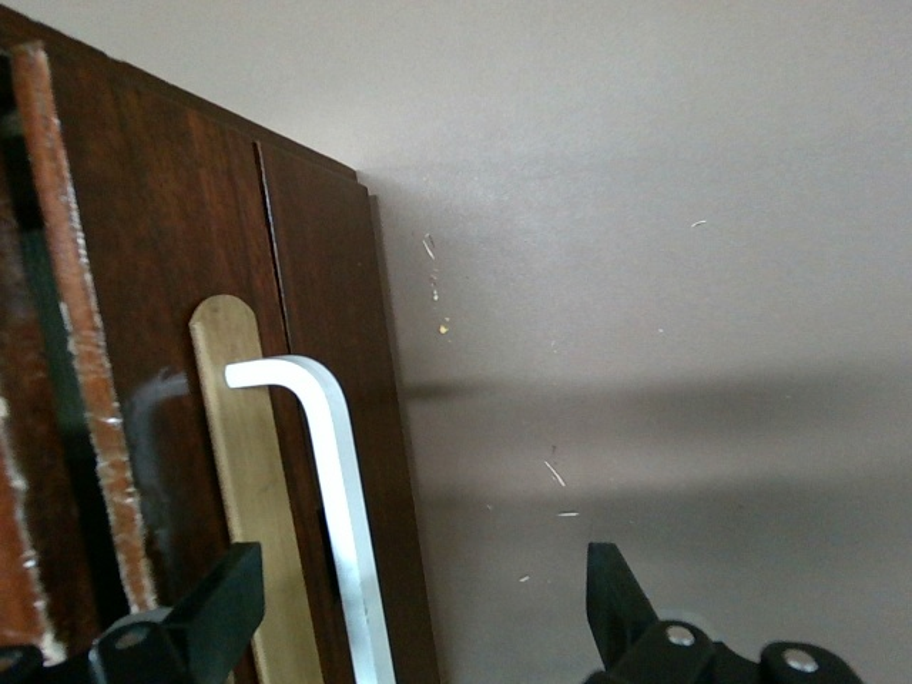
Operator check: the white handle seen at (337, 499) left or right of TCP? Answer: Left!
